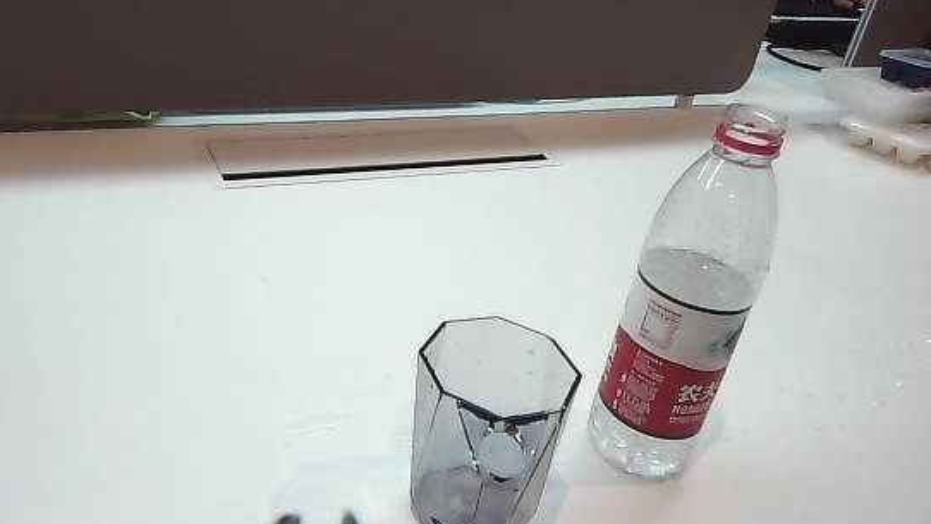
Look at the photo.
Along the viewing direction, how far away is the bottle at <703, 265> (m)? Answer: 0.414m.
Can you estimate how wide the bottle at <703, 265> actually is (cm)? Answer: 6.2cm.
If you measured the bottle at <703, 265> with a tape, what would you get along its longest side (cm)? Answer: 22.6cm.
